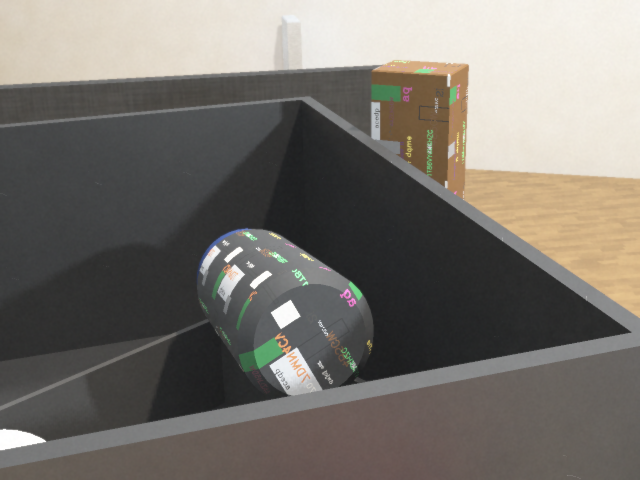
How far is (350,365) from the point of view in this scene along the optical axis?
40.7 cm

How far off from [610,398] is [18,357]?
46.6 cm

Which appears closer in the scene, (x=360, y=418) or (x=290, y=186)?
(x=360, y=418)

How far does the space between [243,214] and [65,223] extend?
12.5 cm

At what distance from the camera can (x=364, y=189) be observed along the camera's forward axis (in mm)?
526

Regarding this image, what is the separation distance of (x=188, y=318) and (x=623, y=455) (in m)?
0.418

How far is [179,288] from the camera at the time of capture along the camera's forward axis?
652 mm

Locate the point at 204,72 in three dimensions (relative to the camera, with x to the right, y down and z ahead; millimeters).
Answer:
(-498, -723, 3838)

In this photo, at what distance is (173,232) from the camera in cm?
63.6

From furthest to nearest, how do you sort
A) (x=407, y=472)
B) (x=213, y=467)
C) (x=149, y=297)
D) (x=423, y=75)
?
(x=149, y=297)
(x=423, y=75)
(x=407, y=472)
(x=213, y=467)

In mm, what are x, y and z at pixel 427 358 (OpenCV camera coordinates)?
(56, 62, 465)

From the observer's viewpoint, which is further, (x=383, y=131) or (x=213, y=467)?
(x=383, y=131)

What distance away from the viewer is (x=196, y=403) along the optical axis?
1.797ft

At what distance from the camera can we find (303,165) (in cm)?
64.9

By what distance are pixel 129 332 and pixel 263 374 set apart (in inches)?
11.06

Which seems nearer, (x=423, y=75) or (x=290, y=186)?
(x=423, y=75)

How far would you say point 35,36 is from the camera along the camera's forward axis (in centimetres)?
400.7

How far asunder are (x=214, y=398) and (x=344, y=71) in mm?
414

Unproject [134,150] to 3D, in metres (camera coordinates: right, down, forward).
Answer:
(-0.127, -0.061, 0.607)

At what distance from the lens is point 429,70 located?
52.5cm

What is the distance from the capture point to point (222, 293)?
1.438ft

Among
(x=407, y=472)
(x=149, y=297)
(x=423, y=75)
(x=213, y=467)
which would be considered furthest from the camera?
(x=149, y=297)

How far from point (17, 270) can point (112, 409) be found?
0.161 meters
